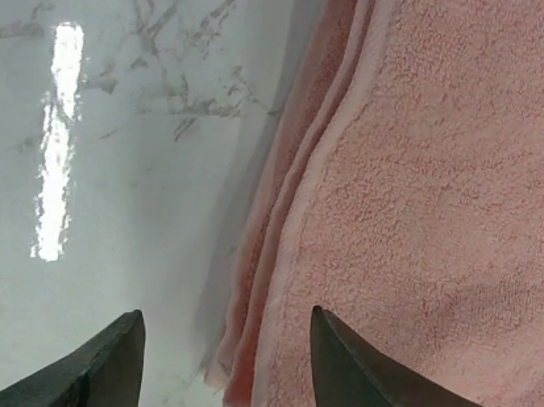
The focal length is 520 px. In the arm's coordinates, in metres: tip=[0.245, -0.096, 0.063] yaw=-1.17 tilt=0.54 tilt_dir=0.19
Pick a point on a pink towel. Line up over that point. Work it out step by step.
Pink towel: pixel (449, 199)
Where the gripper would land: (208, 259)
Error right in the picture ~ 0.082 m
Error up in the picture ~ 0.027 m
Picture right, in the arm's axes = (cos(yaw), sin(yaw)) = (cos(-1.17), sin(-1.17)) = (0.390, -0.921)
Picture up, in the arm's axes = (-sin(yaw), cos(yaw)) = (0.921, 0.390)
Move = error right * picture right + error up * picture up = 0.082 * (0.390, -0.921) + 0.027 * (0.921, 0.390) = (0.057, -0.065) m
Goal = tip + move = (0.245, -0.096) + (0.057, -0.065) = (0.302, -0.161) m
Length of the move = sqrt(0.057**2 + (-0.065)**2) = 0.086 m
Lined up to begin with (within 0.02 m)? 0.086 >= 0.02, so no
